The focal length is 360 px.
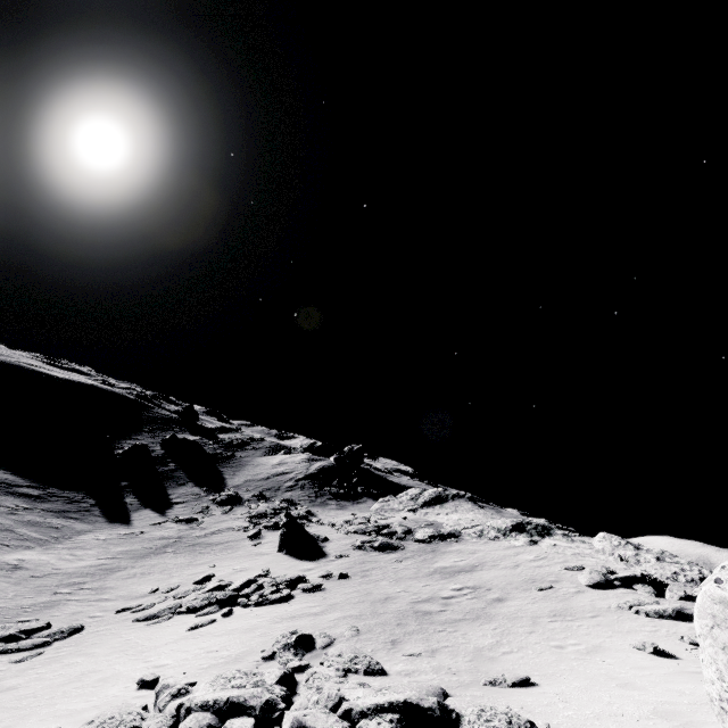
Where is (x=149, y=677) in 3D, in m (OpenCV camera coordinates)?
(-5.42, 7.92, 9.20)

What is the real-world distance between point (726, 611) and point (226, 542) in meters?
28.5

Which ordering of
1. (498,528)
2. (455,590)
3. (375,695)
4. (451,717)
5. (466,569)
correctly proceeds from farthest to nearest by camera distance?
1. (498,528)
2. (466,569)
3. (455,590)
4. (375,695)
5. (451,717)

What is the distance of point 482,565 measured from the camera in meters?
18.4

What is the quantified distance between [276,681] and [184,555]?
2006cm

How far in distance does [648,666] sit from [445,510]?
81.0ft

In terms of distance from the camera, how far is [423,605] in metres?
13.5

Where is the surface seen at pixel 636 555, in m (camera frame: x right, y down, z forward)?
(14.40, 10.13, 19.23)

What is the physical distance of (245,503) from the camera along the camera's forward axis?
35.3 m

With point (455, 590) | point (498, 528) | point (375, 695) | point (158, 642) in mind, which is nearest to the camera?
point (375, 695)

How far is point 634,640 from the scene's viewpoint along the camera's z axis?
10117 millimetres

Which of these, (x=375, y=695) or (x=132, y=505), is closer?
(x=375, y=695)

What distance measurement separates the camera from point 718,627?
4020 millimetres

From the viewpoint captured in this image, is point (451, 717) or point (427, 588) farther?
point (427, 588)

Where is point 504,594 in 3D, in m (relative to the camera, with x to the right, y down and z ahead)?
(5.60, 9.18, 14.51)

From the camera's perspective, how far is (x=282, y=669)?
27.8 ft

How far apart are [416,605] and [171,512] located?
91.0 ft

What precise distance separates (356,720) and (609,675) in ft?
20.9

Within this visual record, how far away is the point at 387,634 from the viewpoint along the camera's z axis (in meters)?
11.0

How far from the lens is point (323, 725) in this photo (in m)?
5.79

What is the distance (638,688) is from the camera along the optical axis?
758cm

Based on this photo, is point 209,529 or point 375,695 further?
point 209,529

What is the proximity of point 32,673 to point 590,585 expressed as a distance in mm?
19361
